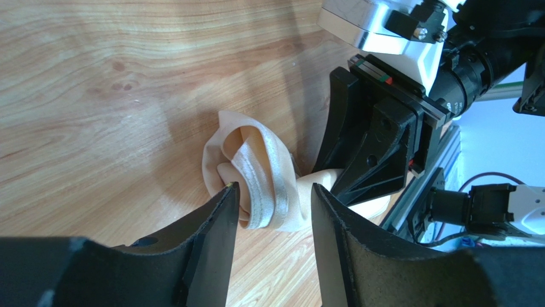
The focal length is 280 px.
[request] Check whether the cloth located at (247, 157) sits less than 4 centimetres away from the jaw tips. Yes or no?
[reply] Yes.
